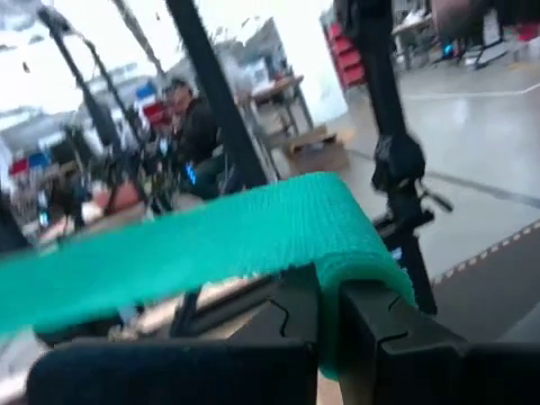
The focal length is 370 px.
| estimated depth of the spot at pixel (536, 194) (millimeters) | 1958 |
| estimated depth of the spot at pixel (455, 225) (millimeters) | 2016 |
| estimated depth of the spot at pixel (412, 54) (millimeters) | 5921 |
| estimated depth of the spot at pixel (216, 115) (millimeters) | 543 |
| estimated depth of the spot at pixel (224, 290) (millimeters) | 702 |
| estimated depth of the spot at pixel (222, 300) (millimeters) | 671 |
